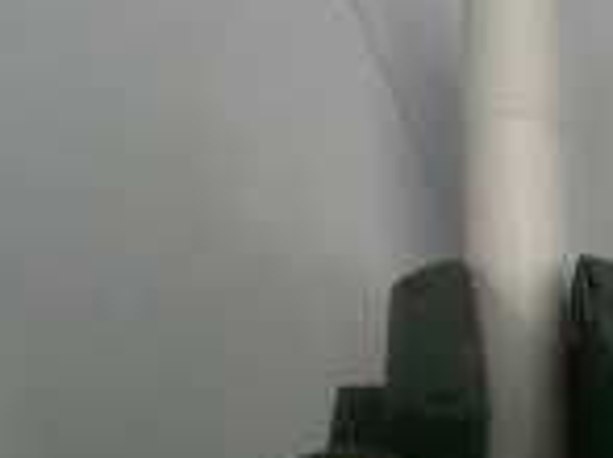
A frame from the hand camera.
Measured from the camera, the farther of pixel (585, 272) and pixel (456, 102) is pixel (456, 102).
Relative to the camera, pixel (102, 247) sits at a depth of 14.4 centimeters.
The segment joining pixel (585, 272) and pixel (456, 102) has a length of 5.7 centimeters.
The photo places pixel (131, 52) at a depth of 15.7 centimeters.
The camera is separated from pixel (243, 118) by 14.9 centimeters.
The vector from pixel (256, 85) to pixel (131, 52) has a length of 2.2 centimeters.
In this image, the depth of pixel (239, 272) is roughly 13.9 centimeters.
